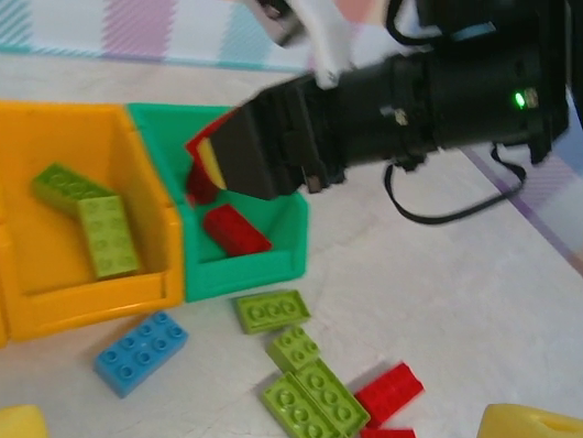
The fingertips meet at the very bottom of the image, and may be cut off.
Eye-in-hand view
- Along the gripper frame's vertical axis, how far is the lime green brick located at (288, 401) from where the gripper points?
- Down 17.4cm
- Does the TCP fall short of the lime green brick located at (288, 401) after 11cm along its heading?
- Yes
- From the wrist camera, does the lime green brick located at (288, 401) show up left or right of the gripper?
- Right
